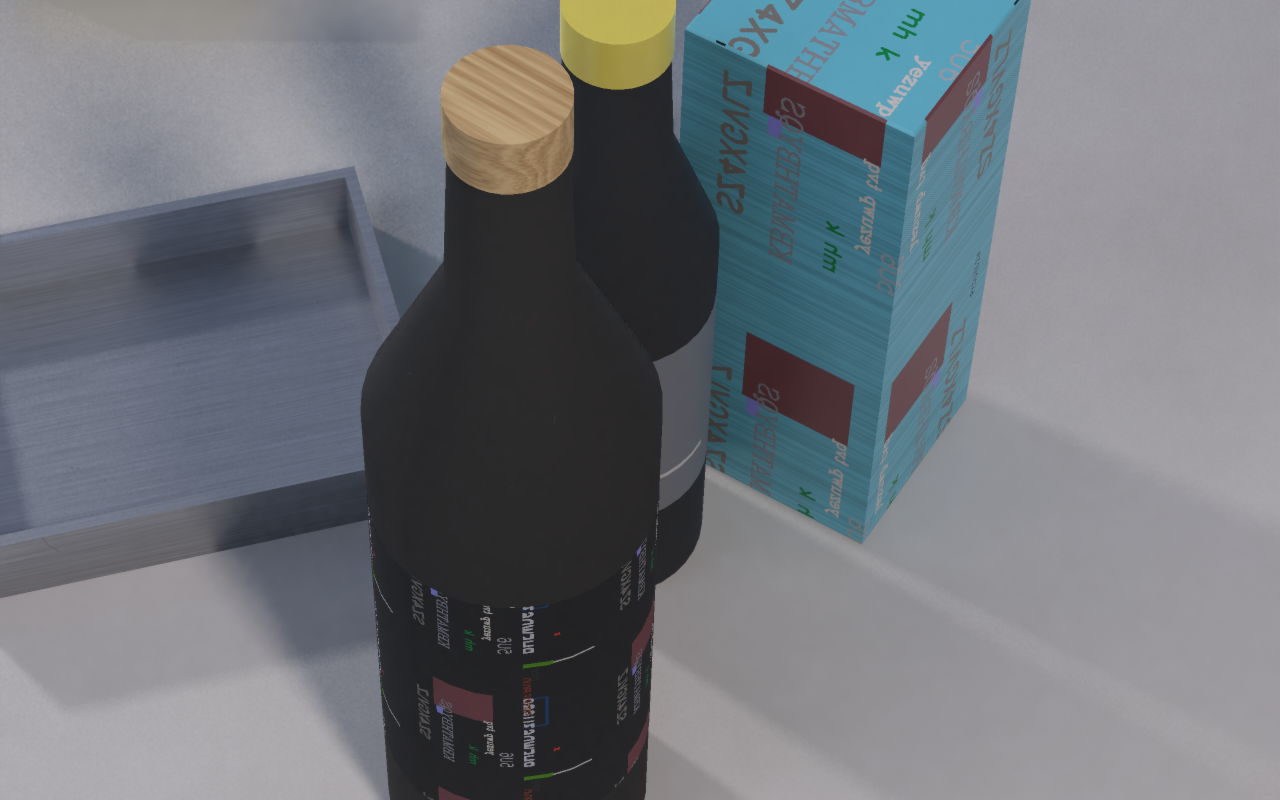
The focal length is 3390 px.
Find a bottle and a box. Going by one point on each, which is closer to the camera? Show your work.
Bottle: pixel (512, 477), depth ≈ 82.2 cm
Box: pixel (846, 232), depth ≈ 94.6 cm
Depths: 82.2 < 94.6
Answer: bottle
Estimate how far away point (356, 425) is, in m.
1.074
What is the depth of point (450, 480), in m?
0.826
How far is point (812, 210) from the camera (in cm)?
94.8
